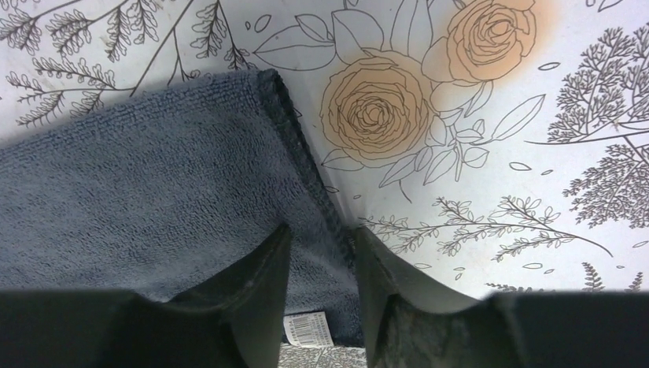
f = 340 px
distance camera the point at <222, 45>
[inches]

about 4.3 in

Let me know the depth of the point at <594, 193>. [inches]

about 5.3 in

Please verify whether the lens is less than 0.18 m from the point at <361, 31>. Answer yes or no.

yes

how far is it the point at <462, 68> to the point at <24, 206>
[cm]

about 18.4 cm

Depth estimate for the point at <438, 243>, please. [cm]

about 15.5 cm

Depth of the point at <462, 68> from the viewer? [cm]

about 11.0 cm

